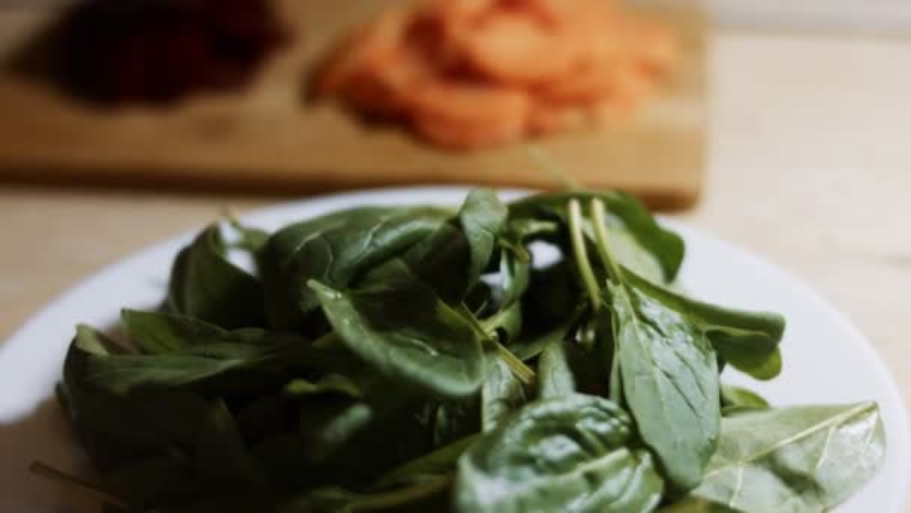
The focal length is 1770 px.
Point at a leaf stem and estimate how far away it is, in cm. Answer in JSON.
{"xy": [582, 254], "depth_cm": 47.2}
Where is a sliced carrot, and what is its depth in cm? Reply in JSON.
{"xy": [469, 114], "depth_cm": 69.4}
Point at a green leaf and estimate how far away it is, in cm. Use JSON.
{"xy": [661, 371], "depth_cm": 43.0}
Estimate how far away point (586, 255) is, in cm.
47.7
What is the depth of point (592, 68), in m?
0.725
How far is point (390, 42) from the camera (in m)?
0.748
